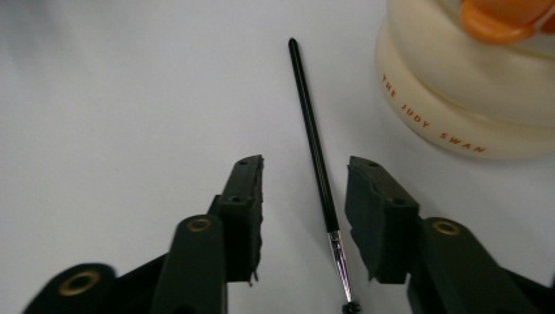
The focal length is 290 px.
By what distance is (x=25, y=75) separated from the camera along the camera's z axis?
21.5 centimetres

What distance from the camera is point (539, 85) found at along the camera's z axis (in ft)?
0.27

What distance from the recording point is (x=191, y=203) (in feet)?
0.50

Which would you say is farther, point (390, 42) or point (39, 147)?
point (39, 147)

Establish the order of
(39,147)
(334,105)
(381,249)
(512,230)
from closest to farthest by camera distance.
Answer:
(381,249), (512,230), (334,105), (39,147)

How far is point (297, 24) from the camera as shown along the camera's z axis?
180mm

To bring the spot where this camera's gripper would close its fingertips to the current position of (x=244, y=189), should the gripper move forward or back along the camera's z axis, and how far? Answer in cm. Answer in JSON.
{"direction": "back", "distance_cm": 3.4}

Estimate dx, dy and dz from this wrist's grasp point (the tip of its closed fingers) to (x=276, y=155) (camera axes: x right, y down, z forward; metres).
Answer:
(-0.009, -0.008, 0.040)

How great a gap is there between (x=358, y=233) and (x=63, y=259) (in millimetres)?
163

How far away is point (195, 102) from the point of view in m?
0.17

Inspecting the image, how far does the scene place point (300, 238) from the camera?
0.14 meters

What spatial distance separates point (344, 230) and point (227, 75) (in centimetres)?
11.5

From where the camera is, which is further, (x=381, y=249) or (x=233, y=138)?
(x=233, y=138)

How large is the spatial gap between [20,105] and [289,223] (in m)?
0.22

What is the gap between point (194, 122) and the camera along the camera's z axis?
0.559ft

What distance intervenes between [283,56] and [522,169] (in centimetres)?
13.5

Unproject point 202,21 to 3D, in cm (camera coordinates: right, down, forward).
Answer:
(-5.2, -9.5, 19.8)

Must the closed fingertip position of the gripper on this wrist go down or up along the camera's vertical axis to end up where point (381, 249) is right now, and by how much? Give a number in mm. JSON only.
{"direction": "down", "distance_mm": 17}

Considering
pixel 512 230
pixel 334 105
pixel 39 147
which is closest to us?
pixel 512 230

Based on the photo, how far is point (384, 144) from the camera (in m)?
0.14

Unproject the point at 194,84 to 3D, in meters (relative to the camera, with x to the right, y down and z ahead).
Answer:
(-0.052, -0.046, 0.180)

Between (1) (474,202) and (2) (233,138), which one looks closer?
(1) (474,202)

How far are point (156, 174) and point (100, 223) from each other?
41 millimetres

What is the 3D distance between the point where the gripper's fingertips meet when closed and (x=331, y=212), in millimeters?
35

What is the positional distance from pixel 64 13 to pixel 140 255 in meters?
0.21

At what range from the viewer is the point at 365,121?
14.9 centimetres

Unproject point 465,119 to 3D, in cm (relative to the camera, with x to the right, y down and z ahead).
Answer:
(7.3, -1.4, 11.0)
